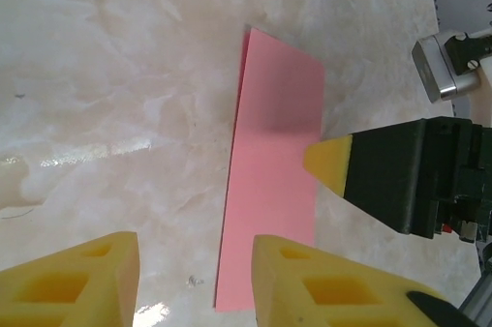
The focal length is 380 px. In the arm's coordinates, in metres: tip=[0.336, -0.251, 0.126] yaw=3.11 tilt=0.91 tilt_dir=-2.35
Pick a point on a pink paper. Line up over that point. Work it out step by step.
Pink paper: pixel (271, 191)
Where the gripper would land: (37, 214)
Offset right in the picture: about 0.165 m
Offset up in the picture: about 0.008 m
Picture right, in the arm's axes = (cos(yaw), sin(yaw)) = (cos(3.11), sin(3.11)) = (-1.000, 0.032)
Picture up, in the arm's axes = (-sin(yaw), cos(yaw)) = (-0.032, -1.000)
Move = offset right * picture right + offset up * picture up = 0.165 * (-1.000, 0.032) + 0.008 * (-0.032, -1.000) = (-0.165, -0.003) m
Goal = tip + move = (0.336, -0.251) + (-0.165, -0.003) = (0.171, -0.254) m
Length of the move = sqrt((-0.165)^2 + (-0.003)^2) = 0.165 m
Lined up already (within 0.02 m)? 0.165 >= 0.02, so no
